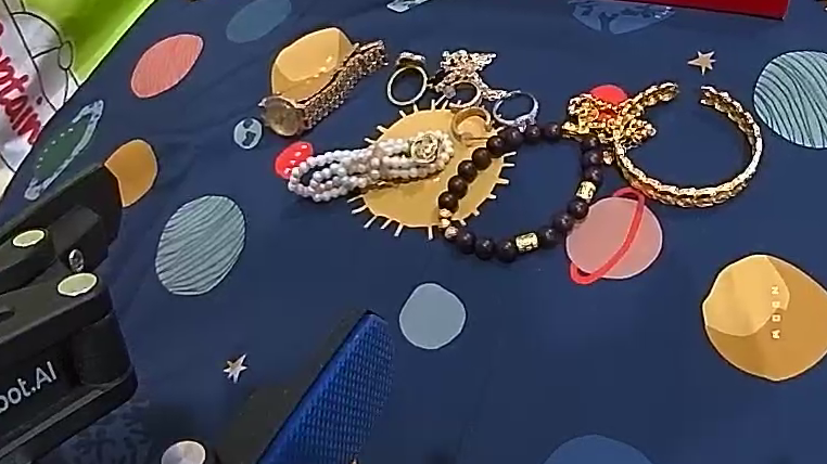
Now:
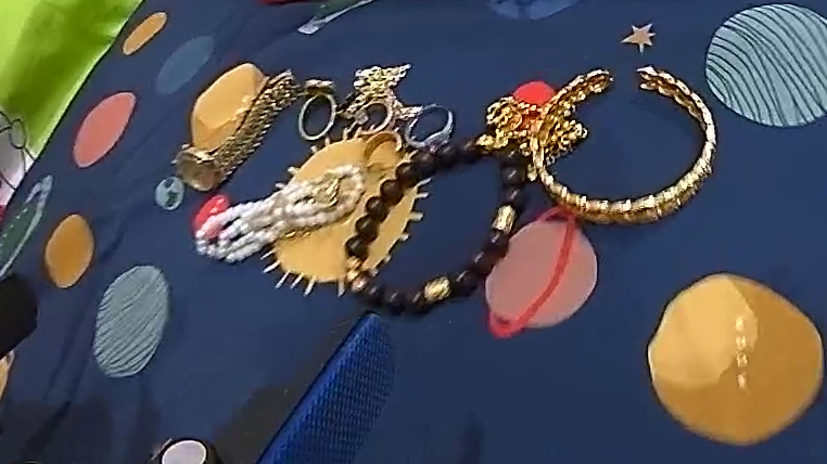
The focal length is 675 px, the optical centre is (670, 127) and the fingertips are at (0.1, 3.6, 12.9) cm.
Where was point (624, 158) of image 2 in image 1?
[685, 155]
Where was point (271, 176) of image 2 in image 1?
[360, 131]
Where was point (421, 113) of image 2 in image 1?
[507, 96]
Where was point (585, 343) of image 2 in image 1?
[650, 295]
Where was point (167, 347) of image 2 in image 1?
[241, 273]
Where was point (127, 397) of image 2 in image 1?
[191, 315]
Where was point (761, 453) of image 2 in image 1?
[788, 389]
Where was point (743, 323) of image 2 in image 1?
[778, 292]
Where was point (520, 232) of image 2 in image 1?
[597, 203]
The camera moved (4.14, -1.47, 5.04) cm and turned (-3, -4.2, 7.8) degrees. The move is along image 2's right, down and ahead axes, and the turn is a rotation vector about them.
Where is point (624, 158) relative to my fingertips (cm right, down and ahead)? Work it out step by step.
Same point in image 1: (685, 155)
Lens distortion: small
Without the rotation = (685, 155) rotated by (3, 4.2, -7.8) degrees = (736, 114)
Disparity in x = 736 − 624 = 112 px
Pixels from centre = 736 − 670 = 66 px
Depth = (focal length × move right − pixels from centre × move ahead) ÷ disparity = (675 × 4.14 − 66 × 5.04) ÷ 112 = (2794.5 − 332.64) ÷ 112 = 2461.86 ÷ 112 = 22.0 cm
Right of the camera = (x − centre x) × depth ÷ focal length = (624 − 670) × 22.0 ÷ 675 = -1.5 cm
Down from the camera = (y − centre y) × depth ÷ focal length = (158 − 127) × 22.0 ÷ 675 = 1.0 cm
Offset = (right, down, depth) − fingertips = (-1.5, 1.0, 22.0) − (0.1, 3.6, 12.9) = (-1.6, -2.6, 9.1) cm
Between the fingers? no
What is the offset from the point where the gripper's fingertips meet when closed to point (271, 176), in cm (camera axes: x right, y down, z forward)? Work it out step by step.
Same point in image 1: (360, 131)
Lens distortion: too large to triangulate
Depth by eye ≈ 23.0 cm
Right of the camera ≈ -15.6 cm
Down from the camera ≈ 1.9 cm
Offset = (right, down, depth) − fingertips = (-15.6, 1.9, 23.0) − (0.1, 3.6, 12.9) = (-15.7, -1.7, 10.1) cm
Between the fingers? no
